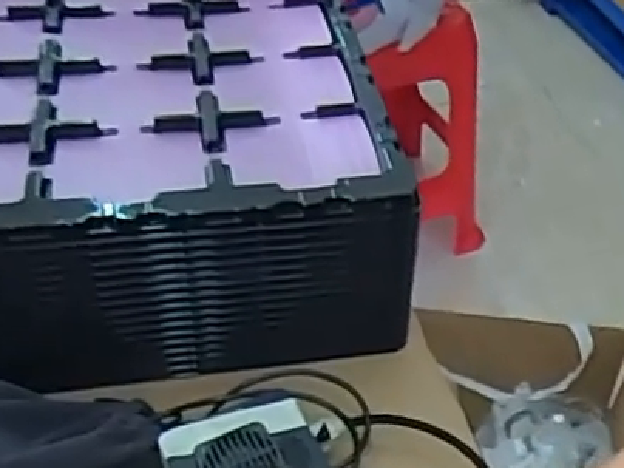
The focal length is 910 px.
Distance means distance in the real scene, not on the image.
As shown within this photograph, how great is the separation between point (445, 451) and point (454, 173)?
48.40 inches

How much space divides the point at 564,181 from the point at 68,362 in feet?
5.162

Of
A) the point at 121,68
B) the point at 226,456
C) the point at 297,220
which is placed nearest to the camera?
the point at 226,456

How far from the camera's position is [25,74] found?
63.7cm

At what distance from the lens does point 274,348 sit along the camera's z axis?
58.8cm

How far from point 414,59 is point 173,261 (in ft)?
3.486

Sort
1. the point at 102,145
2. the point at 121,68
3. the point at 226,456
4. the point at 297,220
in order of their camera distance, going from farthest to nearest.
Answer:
the point at 121,68
the point at 102,145
the point at 297,220
the point at 226,456

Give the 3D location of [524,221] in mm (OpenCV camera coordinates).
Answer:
(446, -26, 1906)

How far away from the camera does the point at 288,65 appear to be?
0.653 m

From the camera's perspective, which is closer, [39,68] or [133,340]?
[133,340]

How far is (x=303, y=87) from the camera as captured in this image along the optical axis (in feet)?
2.055

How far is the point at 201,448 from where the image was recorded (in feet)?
1.570

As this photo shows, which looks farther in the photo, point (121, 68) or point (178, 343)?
point (121, 68)

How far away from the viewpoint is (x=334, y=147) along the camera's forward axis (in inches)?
22.74

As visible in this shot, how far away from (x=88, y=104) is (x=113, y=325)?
0.495 ft

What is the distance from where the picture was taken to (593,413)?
3.372 feet

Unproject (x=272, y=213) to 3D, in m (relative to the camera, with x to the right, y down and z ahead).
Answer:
(-0.022, -0.011, 0.519)

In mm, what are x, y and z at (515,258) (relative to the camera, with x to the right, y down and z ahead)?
(423, 52, 1891)

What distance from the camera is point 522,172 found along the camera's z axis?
6.431 feet

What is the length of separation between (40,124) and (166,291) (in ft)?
0.446

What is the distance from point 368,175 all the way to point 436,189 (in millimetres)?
1177

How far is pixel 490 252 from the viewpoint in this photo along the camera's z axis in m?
1.906

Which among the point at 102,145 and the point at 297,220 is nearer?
the point at 297,220
